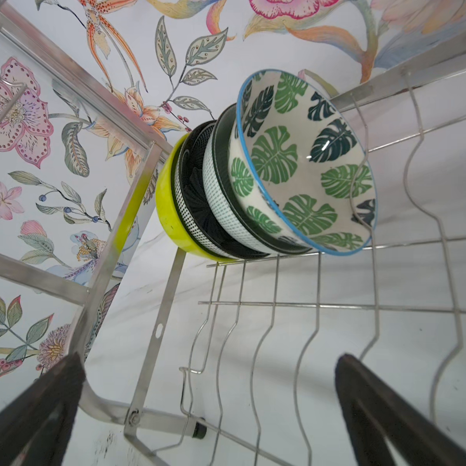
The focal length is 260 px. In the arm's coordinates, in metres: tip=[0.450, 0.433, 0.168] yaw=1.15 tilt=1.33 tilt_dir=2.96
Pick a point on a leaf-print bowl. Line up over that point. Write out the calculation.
Leaf-print bowl: pixel (293, 141)
Spot straight below the gripper: (359, 423)
Gap right in the picture ≈ 0.049 m, after correcting for the viewing angle (in raw pixels, the point is left of the landing spot)
Gap up in the picture ≈ 0.165 m
Picture right, in the arm's axes = (cos(yaw), sin(yaw)) = (cos(1.15), sin(1.15)) = (0.408, 0.913)
Picture up, in the arm's axes = (-sin(yaw), cos(yaw)) = (-0.913, 0.408)
Move = gap right × picture right + gap up × picture up = 0.049 × (0.408, 0.913) + 0.165 × (-0.913, 0.408) = (-0.131, 0.112) m
New position = tip + move = (0.450, 0.433) + (-0.131, 0.112) = (0.319, 0.545) m
Distance to move = √((-0.131)² + 0.112²) = 0.172 m
Lined up to begin with (within 0.02 m)? 0.172 ≥ 0.02, so no
